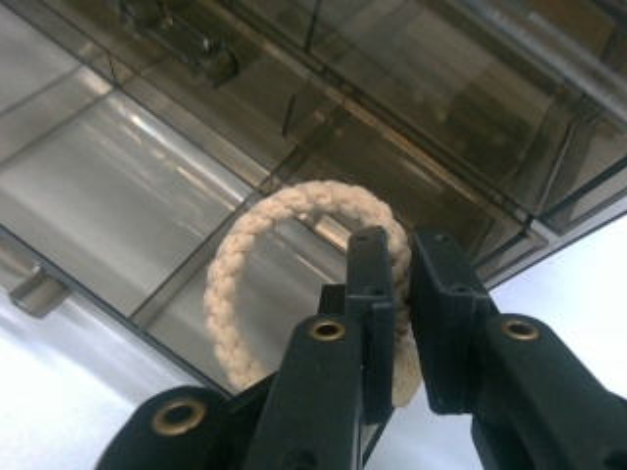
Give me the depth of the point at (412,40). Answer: Approximately 0.085 meters
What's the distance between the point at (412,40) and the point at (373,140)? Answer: Approximately 0.031 meters
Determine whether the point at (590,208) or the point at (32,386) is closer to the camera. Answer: The point at (590,208)
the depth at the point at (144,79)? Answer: Approximately 0.158 meters
